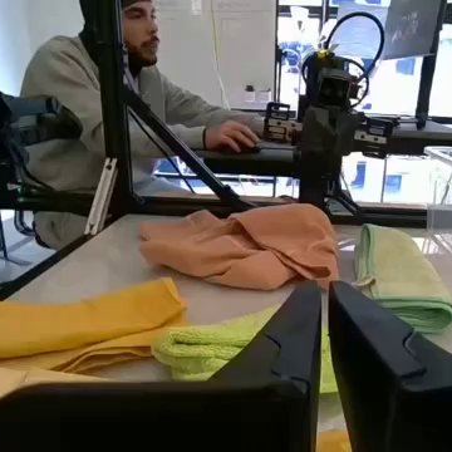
I'm teleoperating. How do I nudge the gripper in its own frame to get to the mustard yellow cloth towel at [82, 337]? (in cm) left by 19.4 cm, then down by 16.5 cm, then forward by 21.0 cm
how far do the fingers have to go forward to get to the green towel at [399, 281]
(in cm) 32.4 cm
left/right distance from the fingertips to the green towel at [399, 281]
(in cm) right by 12.0 cm
